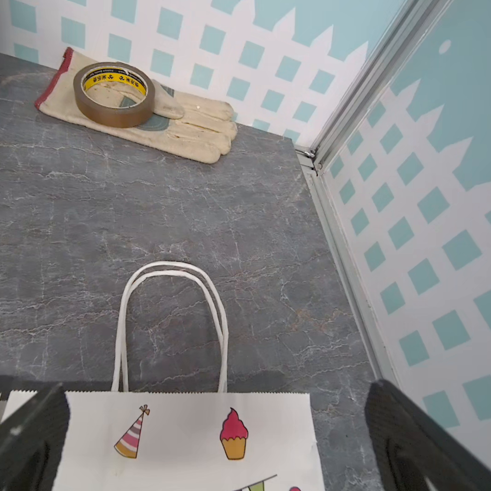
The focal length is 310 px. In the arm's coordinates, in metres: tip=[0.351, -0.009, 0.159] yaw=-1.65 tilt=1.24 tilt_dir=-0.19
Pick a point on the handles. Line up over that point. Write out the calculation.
Handles: at (170, 321)
Going straight down, the gripper lands at: (144, 479)
Error right in the image ~ 0.007 m
Error up in the image ~ 0.105 m
Image right, in the arm's axes = (cos(yaw), sin(yaw)) = (cos(-1.65), sin(-1.65)) = (-0.079, -0.997)
Image up, in the arm's axes = (-sin(yaw), cos(yaw)) = (0.997, -0.079)
Move = error right * image right + error up * image up = 0.007 * (-0.079, -0.997) + 0.105 * (0.997, -0.079) = (0.104, -0.015) m
Goal = tip + move = (0.351, -0.009) + (0.104, -0.015) = (0.455, -0.024) m
Distance to move = sqrt(0.104**2 + (-0.015)**2) = 0.105 m
Lined up before moving (within 0.02 m)? 0.105 >= 0.02, so no
